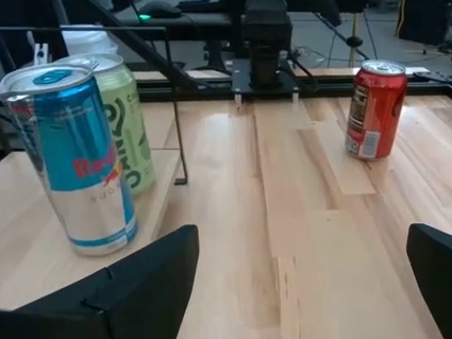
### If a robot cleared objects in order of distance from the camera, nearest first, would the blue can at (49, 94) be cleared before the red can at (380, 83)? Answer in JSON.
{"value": "yes"}

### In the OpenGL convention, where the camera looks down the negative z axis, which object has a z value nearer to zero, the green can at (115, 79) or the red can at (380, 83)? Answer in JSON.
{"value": "the green can"}

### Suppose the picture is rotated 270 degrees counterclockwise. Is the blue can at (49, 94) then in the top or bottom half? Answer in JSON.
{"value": "top"}

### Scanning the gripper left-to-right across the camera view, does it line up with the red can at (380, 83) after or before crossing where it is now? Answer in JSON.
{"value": "after"}

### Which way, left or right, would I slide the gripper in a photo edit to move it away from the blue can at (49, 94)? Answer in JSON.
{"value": "right"}

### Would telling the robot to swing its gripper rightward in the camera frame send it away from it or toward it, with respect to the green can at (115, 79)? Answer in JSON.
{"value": "away from it"}

